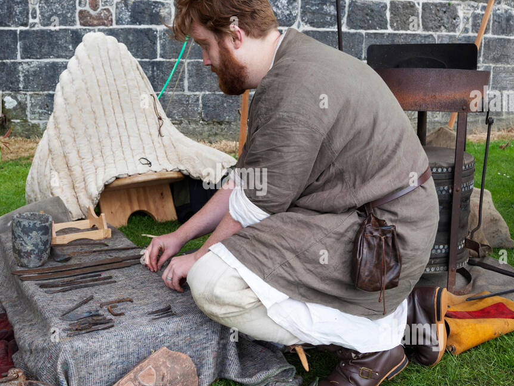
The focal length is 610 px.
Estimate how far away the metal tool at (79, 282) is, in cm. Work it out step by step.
Edge pixels: (38, 287), (112, 276)
Actual span parallel to the image plane ≈ 38.7 cm
Apparent span = √((112 - 38)² + (287 - 276)²) = 75 px
Distance = focal length · actual span / apparent span = 610 · 38.7 / 75 = 314.8 cm
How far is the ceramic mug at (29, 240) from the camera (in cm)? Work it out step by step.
Edge pixels: (32, 212), (32, 268)
Actual span parallel to the image plane ≈ 31.2 cm
Apparent span = 268 - 212 = 56 px
Distance = focal length · actual span / apparent span = 610 · 31.2 / 56 = 339.9 cm
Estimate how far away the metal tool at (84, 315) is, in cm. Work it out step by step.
Edge pixels: (63, 319), (99, 312)
Actual span parallel to the image plane ≈ 16.2 cm
Apparent span = √((99 - 63)² + (319 - 312)²) = 37 px
Distance = focal length · actual span / apparent span = 610 · 16.2 / 37 = 267.1 cm
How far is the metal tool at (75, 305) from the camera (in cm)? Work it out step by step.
Edge pixels: (60, 316), (93, 296)
Actual span parallel to the image plane ≈ 18.3 cm
Apparent span = √((93 - 60)² + (316 - 296)²) = 39 px
Distance = focal length · actual span / apparent span = 610 · 18.3 / 39 = 286.2 cm
